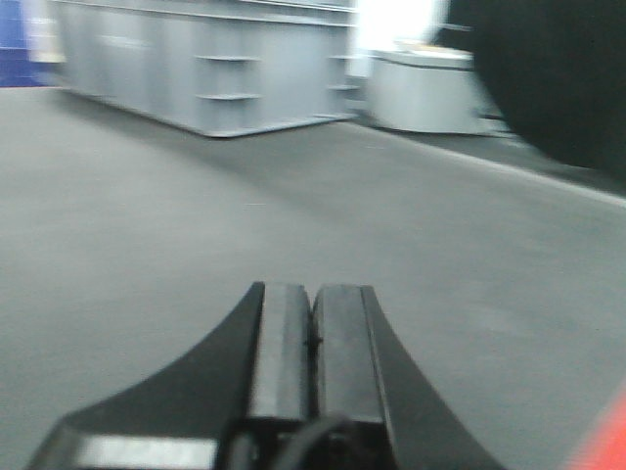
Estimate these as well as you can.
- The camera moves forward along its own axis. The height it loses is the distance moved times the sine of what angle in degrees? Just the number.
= 25
